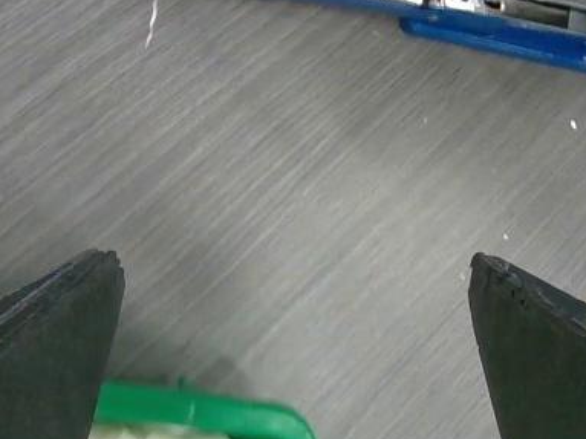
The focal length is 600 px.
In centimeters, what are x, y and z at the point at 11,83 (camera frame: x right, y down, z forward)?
(-12.2, -5.9, 26.1)

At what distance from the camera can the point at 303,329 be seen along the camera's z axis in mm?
293

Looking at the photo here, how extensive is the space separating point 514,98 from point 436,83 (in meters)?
0.050

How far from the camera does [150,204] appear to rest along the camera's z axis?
27.5 cm

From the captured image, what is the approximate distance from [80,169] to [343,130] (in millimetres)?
127

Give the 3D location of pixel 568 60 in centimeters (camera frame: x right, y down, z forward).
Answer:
(15.3, -8.8, 32.5)

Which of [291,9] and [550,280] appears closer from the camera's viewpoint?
[291,9]

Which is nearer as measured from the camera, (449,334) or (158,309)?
(158,309)

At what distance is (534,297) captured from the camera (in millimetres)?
110

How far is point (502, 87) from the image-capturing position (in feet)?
1.079

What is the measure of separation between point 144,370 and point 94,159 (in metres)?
0.097

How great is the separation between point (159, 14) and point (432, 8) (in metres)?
0.133

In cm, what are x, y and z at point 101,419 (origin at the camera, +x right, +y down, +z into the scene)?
(-6.7, 7.0, 21.4)

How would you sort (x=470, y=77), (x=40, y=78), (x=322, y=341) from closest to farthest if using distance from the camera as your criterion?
(x=40, y=78), (x=322, y=341), (x=470, y=77)

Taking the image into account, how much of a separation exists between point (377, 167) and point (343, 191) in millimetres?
23

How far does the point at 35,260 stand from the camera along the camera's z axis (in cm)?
26.2

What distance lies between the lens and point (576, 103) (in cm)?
34.2

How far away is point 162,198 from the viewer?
0.909 ft

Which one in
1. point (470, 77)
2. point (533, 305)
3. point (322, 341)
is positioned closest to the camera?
point (533, 305)

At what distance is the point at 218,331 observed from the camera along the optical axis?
0.282 metres

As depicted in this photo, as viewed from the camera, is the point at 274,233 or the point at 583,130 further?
the point at 583,130

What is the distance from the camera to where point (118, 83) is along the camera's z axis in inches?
10.75

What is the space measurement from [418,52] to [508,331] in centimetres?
22.4
